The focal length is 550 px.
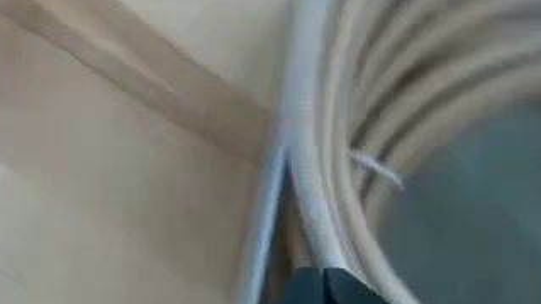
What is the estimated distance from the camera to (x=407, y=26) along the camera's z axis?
0.506 ft

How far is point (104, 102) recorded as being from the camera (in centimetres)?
16.9

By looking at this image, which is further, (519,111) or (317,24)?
(519,111)

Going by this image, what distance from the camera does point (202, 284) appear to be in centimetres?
17.1

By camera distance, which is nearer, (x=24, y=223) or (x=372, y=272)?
(x=372, y=272)

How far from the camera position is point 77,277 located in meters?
0.164

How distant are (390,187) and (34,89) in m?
0.109

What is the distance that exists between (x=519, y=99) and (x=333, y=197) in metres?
0.088

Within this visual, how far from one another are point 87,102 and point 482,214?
0.423ft

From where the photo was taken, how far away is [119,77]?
17.0 cm

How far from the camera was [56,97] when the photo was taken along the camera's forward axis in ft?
0.545

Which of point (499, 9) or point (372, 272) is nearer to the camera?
point (372, 272)

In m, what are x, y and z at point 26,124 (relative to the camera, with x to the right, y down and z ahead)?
(-0.071, -0.008, 0.164)

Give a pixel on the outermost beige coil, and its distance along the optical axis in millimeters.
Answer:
(338, 226), 121 millimeters

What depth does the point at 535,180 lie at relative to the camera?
18.4cm

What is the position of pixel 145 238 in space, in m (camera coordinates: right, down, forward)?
(-0.038, 0.026, 0.168)

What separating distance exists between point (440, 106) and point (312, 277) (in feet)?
0.284

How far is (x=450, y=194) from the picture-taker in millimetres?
179
